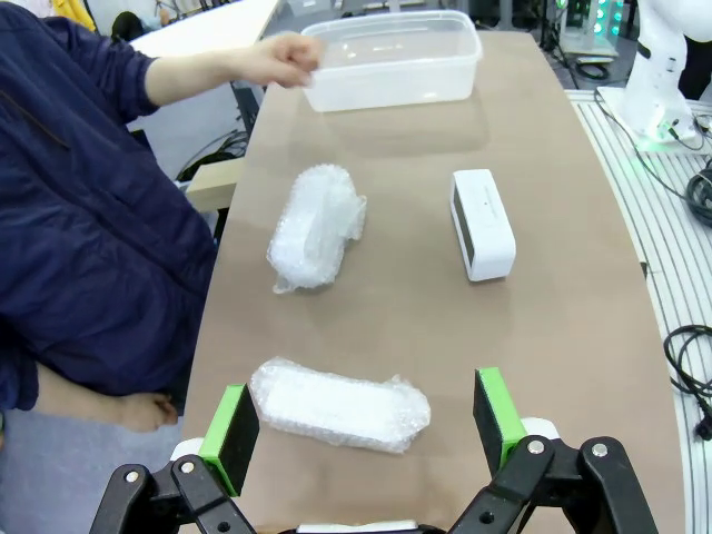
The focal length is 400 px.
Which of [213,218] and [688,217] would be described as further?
[213,218]

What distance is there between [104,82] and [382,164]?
466 mm

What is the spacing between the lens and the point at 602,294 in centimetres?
44.5

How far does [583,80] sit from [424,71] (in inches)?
81.97

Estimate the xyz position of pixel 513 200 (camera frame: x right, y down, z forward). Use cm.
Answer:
(21.6, -10.3, 53.7)

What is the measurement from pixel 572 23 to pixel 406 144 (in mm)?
2489

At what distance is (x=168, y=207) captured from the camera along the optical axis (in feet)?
1.989

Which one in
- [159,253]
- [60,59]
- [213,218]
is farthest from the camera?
[213,218]

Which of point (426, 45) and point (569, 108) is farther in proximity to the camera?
point (426, 45)

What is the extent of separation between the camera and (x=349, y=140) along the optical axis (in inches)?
25.71

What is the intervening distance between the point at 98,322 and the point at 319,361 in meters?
0.310

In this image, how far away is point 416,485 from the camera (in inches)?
14.86

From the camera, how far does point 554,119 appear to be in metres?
0.612

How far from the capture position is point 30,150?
35.9 centimetres

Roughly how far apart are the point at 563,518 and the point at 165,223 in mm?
682

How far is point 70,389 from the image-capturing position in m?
0.489

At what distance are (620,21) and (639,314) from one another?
2.879 meters

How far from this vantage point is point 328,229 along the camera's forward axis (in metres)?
0.484

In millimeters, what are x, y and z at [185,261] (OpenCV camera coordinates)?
(-294, -20, 638)

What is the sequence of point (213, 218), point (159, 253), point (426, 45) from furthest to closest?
point (213, 218) → point (426, 45) → point (159, 253)

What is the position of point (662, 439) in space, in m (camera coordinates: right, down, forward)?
(0.345, 0.189, 0.340)

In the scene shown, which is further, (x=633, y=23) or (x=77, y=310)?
(x=633, y=23)

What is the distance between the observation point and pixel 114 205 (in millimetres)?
496
